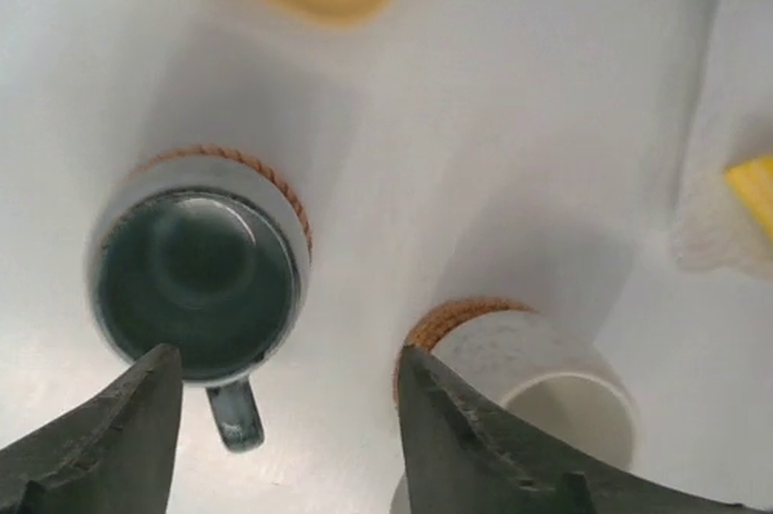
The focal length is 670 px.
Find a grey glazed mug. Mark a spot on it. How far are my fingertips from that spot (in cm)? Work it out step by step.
Where the fingertips would meet: pixel (291, 357), depth ≈ 14.9 cm
Grey glazed mug: pixel (199, 250), depth ≈ 25.9 cm
Forward = object depth - fingertip depth = 25.9 - 14.9 = 11.0 cm
Right of the fingertips ≈ -3.7 cm
Down from the fingertips ≈ -2.9 cm
Total distance = √(forward² + right² + down²) = √(11.0² + (-3.7)² + (-2.9)²) = 12.0 cm
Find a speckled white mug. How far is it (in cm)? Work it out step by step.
Position in the image: (530, 367)
Opposite edges: (460, 324), (635, 430)
Span in the image = √((635 - 460)² + (430 - 324)²) = 205 px
Real span ≈ 8.9 cm
Depth = focal length · real span / span in the image = 670 · 8.9 / 205 = 29.1 cm
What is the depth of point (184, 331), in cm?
26.0
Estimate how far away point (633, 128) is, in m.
0.352
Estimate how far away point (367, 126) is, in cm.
33.9
